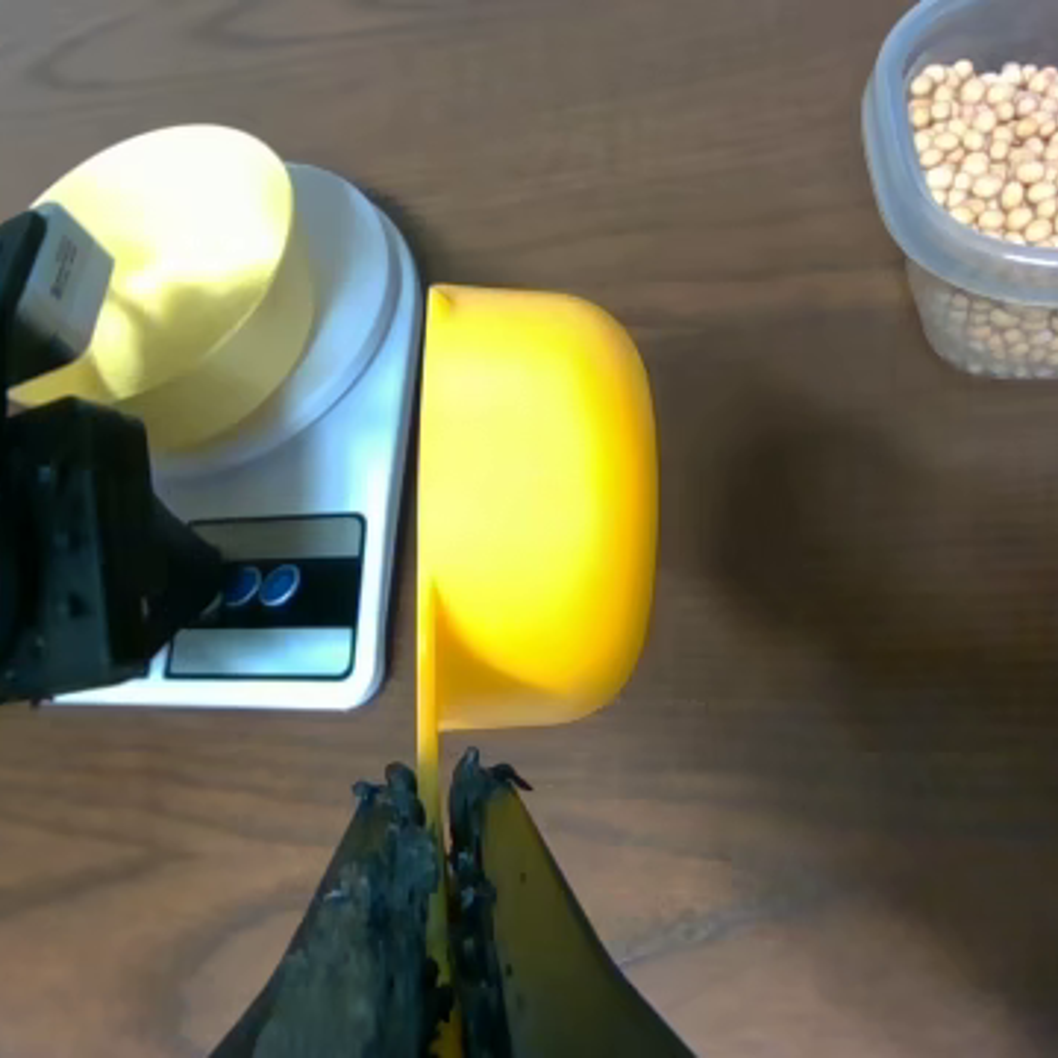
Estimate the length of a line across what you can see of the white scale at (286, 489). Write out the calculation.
Real span: about 18.6 cm
Opposite edges: (212, 708), (402, 236)
Span in the image = sqrt((402 - 212)^2 + (708 - 236)^2) = 509 px
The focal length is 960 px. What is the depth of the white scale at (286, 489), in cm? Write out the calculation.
Depth = focal length * real span / span in the image = 960 * 18.6 / 509 = 35.1 cm
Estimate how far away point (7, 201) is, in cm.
50.1
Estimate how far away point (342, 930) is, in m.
0.071
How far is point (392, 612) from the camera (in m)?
0.317
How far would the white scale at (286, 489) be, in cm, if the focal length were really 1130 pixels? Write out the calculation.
Depth = focal length * real span / span in the image = 1130 * 18.6 / 509 = 41.3 cm
